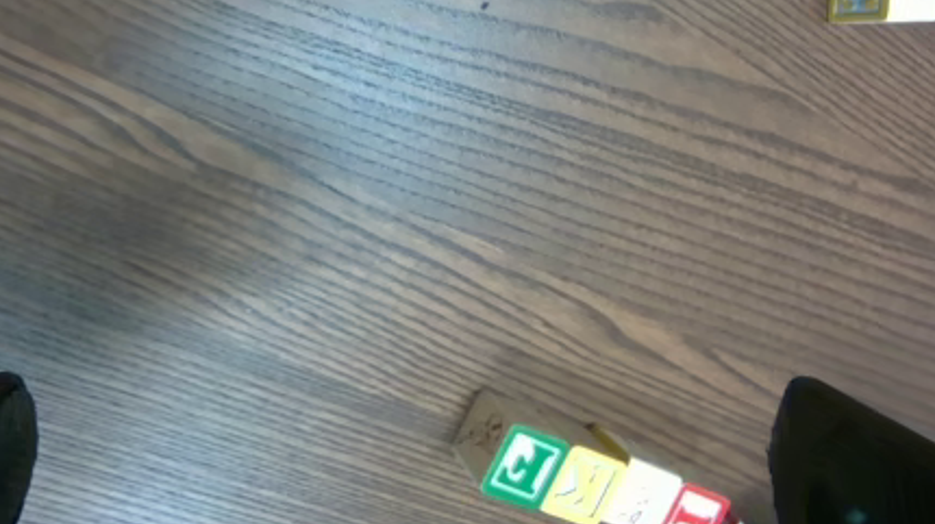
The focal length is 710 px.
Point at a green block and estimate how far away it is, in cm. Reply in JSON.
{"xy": [529, 459], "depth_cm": 27.2}
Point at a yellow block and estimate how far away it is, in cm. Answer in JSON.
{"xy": [588, 481], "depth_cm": 28.1}
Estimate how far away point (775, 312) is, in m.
0.337
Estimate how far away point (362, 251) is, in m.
0.271
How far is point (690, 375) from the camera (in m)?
0.327
